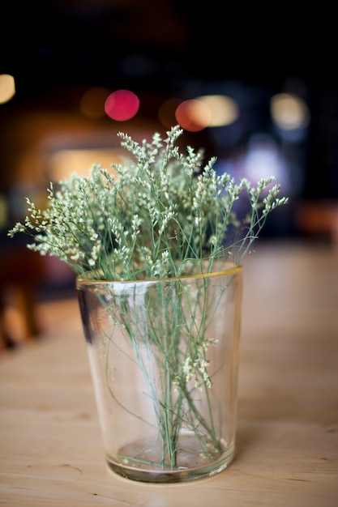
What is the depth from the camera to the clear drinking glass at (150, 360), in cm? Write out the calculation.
Edge pixels: (159, 280), (159, 482)
True size parallel to the image plane ≈ 10.7 cm
Apparent size = 482 - 280 = 202 px
Focal length ≈ 810 px
Depth = focal length × true size / apparent size = 810 × 10.7 / 202 = 42.9 cm
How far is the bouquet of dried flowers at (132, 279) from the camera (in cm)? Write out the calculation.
Edge pixels: (175, 125), (175, 474)
True size parallel to the image plane ≈ 18.4 cm
Apparent size = 474 - 125 = 349 px
Depth = focal length × true size / apparent size = 810 × 18.4 / 349 = 42.7 cm
